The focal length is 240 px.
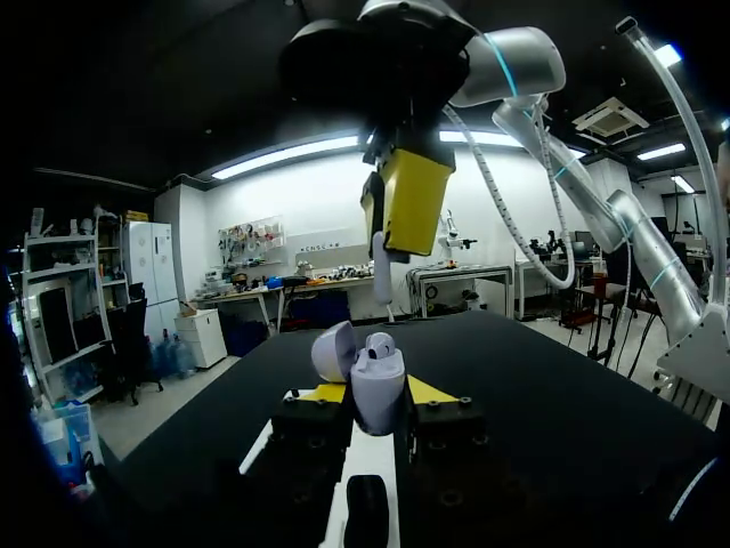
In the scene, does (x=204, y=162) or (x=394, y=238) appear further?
(x=204, y=162)

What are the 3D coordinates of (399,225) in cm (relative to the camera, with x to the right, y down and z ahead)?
(0.7, -2.3, 8.9)

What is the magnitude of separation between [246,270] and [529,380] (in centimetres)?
356.8

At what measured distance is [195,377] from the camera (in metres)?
1.851

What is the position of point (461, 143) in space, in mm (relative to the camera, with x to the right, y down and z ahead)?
(1162, -2116, 2944)

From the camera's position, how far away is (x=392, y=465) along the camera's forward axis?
180 mm

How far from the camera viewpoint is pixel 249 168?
2589 millimetres

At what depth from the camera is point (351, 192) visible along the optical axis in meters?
3.025

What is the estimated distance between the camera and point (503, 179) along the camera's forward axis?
2.937 meters

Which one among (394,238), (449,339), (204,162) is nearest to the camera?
(394,238)

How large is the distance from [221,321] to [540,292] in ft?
15.310

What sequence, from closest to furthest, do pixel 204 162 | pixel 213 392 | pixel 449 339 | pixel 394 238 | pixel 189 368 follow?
1. pixel 394 238
2. pixel 213 392
3. pixel 449 339
4. pixel 189 368
5. pixel 204 162

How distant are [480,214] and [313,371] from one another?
317.9cm

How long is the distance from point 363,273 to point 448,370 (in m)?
2.474

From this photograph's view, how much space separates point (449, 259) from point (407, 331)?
227.9cm

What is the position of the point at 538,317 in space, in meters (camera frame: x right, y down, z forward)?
(2.083, 0.406, 2.697)

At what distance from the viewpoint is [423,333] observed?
1.892 ft

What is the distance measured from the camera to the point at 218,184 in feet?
9.862

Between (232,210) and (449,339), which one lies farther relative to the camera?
(232,210)

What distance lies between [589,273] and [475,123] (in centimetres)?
259.1

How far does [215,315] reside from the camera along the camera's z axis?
2.300m

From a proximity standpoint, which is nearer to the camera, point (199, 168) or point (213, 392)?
point (213, 392)

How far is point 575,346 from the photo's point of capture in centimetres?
172.3
